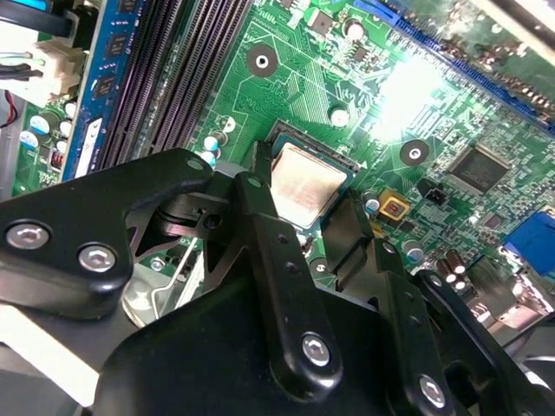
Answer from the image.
I want to know how far the point at (386, 295) is from the camera. Give it in millimetres. Leave out the unit. -> 95
Can you tell how far the point at (120, 159) is from the camera? Give it in millimetres. Leave out the unit. -> 150
The point at (96, 87): less than 50 millimetres from camera? -> nope
Based on this photo, what's the distance between the point at (214, 56) and the point at (362, 36)? Give it in millimetres. Leave out the unit. -> 56
What's the camera depth reading for the point at (35, 330)? Give it in millimetres. Leave out the unit. -> 59
Distance of the point at (214, 56) from the lens? Give it in millimetres. Leave out the unit. -> 130
